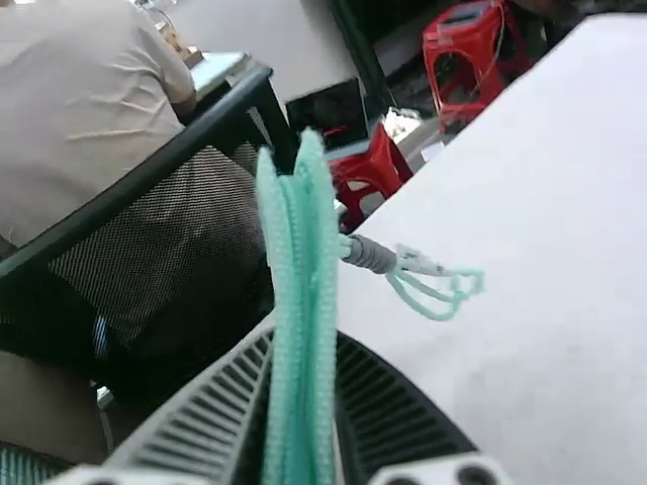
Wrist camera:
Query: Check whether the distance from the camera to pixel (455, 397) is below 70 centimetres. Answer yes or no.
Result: yes
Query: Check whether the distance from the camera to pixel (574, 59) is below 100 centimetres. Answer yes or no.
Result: yes
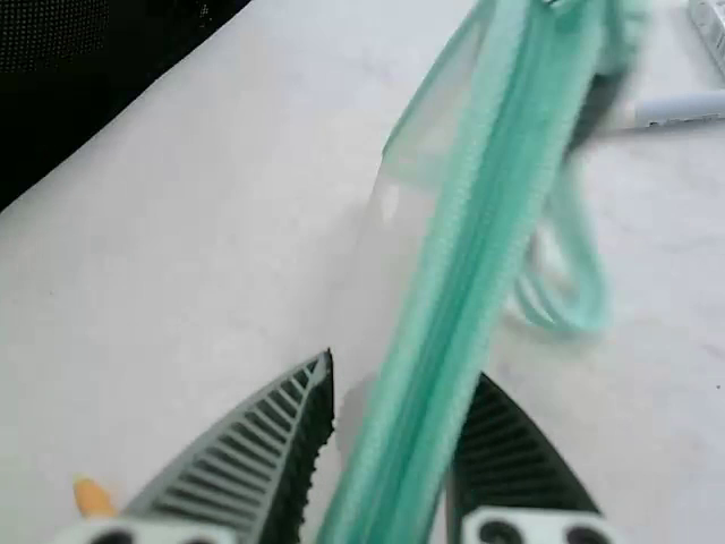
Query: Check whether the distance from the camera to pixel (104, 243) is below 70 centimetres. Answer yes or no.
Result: yes
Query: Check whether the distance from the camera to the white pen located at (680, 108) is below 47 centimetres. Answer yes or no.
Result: yes
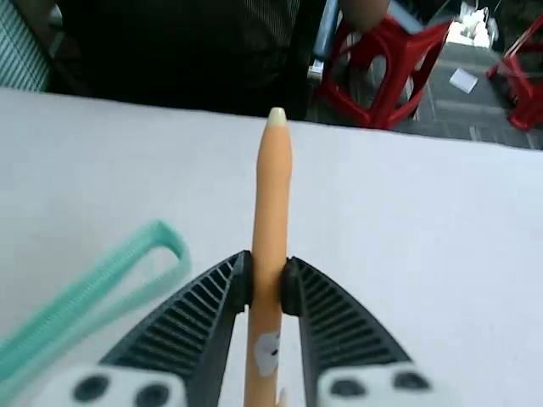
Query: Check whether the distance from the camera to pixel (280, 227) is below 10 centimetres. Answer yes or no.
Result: no
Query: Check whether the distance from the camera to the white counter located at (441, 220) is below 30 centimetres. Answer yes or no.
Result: no
